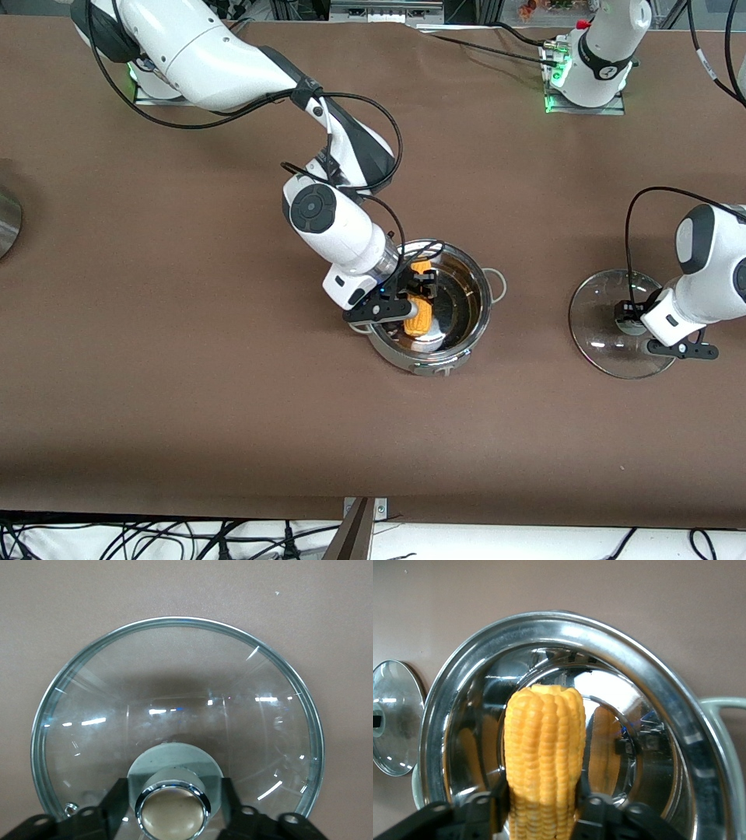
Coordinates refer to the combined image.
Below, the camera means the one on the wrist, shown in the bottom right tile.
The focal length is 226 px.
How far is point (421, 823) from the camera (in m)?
0.099
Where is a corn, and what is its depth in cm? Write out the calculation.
Location: (542, 753)
Endpoints: (505, 762), (582, 762)
Span in pixels = 582 − 505 = 77 px
True span ≈ 4.6 cm
Distance from the camera = focal length × true span / span in pixels = 226 × 4.6 / 77 = 13.5 cm
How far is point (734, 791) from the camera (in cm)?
11.3
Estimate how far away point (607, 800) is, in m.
0.217
